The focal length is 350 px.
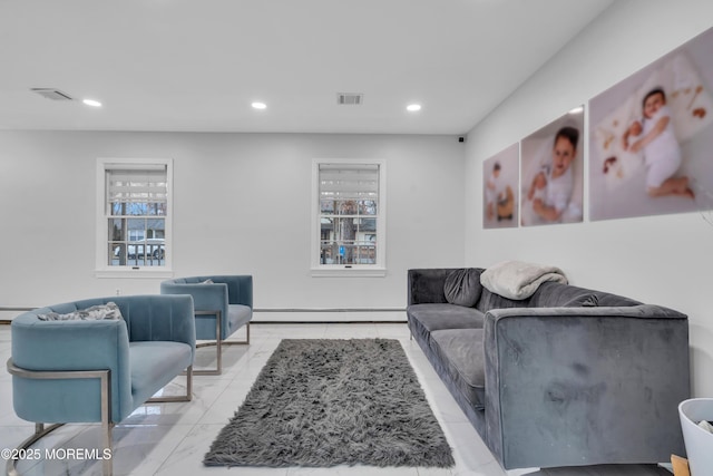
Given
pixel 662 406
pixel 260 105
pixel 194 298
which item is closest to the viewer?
pixel 662 406

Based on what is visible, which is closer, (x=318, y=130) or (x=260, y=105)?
(x=260, y=105)

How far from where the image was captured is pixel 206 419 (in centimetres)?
229

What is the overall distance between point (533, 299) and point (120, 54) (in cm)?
380

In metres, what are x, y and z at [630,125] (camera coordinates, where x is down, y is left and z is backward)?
(-0.65, -1.57, -2.03)

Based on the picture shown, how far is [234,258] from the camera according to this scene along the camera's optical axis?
16.1ft

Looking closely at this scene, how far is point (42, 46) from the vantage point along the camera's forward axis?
274 cm

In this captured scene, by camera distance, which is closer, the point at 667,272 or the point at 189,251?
the point at 667,272

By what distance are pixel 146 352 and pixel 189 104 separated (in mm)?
2843

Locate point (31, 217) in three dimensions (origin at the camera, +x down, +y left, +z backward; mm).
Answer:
(-276, 4468, -4852)

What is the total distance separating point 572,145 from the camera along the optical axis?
257 cm

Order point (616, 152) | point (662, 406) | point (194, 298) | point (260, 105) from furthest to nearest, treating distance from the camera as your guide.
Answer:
point (260, 105), point (194, 298), point (616, 152), point (662, 406)

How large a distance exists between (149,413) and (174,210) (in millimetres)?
3160

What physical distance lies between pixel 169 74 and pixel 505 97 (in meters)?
3.28

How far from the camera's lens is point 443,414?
2.36 meters

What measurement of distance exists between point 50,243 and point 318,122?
4.05 metres

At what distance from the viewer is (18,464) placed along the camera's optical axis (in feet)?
6.02

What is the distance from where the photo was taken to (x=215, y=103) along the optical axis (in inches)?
152

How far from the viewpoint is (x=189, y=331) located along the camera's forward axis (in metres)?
2.47

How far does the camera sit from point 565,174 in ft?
8.66

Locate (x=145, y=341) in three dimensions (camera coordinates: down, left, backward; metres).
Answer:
(0.71, 1.46, -2.43)

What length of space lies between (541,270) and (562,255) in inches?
7.5
